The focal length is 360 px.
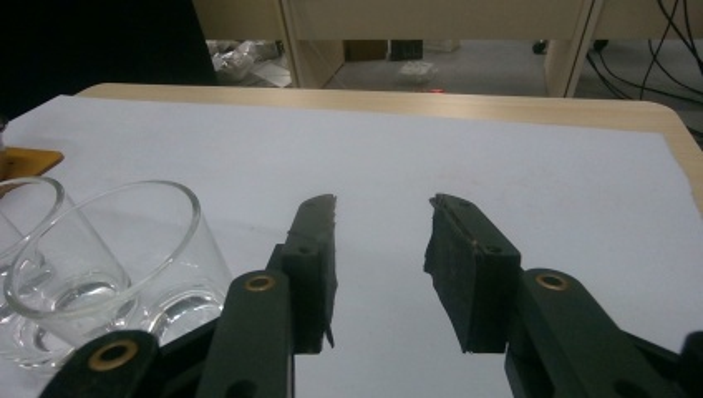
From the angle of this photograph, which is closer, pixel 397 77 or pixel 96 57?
pixel 96 57

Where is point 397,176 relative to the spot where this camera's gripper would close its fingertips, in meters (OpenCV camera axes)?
(0.028, -0.025, 0.175)

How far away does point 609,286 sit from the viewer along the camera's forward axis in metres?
0.20

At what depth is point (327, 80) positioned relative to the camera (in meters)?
2.08

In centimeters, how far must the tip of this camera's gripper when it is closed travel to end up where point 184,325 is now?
10.1

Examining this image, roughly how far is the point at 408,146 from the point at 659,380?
0.906 feet

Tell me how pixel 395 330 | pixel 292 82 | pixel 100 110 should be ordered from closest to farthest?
1. pixel 395 330
2. pixel 100 110
3. pixel 292 82

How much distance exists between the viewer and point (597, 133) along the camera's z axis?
29.9cm

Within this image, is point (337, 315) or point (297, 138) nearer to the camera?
point (337, 315)

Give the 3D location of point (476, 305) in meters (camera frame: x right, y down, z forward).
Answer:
(0.026, 0.022, 0.075)

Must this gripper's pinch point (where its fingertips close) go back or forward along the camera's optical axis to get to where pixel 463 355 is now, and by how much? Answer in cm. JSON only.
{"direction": "forward", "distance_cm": 6.6}

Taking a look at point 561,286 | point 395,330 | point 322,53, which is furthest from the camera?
point 322,53

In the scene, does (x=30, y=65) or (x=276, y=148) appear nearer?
(x=276, y=148)

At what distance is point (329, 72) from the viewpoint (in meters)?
2.07

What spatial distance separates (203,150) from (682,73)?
85.63 inches

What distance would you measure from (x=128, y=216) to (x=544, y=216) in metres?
0.25

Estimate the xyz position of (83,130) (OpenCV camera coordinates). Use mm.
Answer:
(-315, -82, 421)

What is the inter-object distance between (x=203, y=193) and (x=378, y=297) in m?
0.18

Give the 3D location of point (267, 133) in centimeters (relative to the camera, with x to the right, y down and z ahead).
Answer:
(-8.4, -6.6, 36.1)

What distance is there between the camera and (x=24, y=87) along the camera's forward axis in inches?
39.84

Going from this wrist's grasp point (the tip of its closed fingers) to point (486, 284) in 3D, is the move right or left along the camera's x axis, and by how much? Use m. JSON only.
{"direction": "right", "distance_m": 0.019}

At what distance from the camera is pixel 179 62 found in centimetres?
142.8

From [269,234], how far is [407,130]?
162mm

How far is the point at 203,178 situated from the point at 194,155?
4.4cm

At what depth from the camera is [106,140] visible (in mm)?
394

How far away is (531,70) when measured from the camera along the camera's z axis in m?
1.93

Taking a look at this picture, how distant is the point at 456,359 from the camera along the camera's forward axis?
6.99 inches
